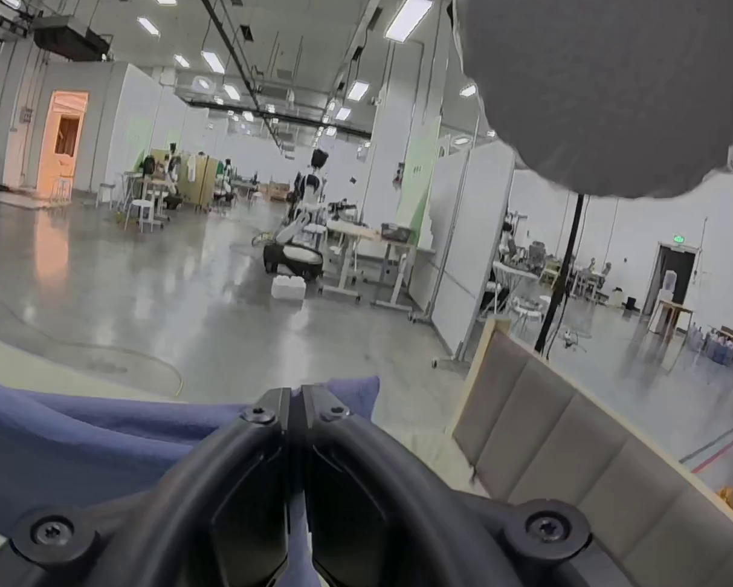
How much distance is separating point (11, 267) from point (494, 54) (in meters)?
3.69

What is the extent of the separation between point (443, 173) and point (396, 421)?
279.7 cm

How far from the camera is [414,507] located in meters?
0.06

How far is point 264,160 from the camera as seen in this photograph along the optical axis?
6.44 metres

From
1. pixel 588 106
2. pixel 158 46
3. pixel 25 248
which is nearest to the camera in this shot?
pixel 588 106

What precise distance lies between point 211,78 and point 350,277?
563.9cm

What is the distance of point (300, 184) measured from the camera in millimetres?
3703

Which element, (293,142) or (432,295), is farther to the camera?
(293,142)

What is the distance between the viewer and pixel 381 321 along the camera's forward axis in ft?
10.87

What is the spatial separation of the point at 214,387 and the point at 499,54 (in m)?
1.85

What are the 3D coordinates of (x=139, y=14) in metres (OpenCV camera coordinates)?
(-4.348, -5.505, 4.181)

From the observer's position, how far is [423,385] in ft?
7.48

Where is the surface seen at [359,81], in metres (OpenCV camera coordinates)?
(-0.013, -4.133, 5.915)

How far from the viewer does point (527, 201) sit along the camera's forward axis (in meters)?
8.11

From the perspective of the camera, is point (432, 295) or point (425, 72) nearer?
point (432, 295)

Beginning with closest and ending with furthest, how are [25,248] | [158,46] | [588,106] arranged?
1. [588,106]
2. [25,248]
3. [158,46]

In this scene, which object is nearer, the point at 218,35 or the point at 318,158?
the point at 318,158

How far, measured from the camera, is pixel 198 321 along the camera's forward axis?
233.7 centimetres

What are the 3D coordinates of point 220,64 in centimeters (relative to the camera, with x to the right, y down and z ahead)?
(-292.4, -475.4, 560.9)

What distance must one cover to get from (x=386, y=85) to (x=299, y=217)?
10.641 feet

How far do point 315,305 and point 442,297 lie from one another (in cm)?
122.3

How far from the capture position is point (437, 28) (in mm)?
4873

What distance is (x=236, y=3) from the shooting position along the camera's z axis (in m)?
4.71
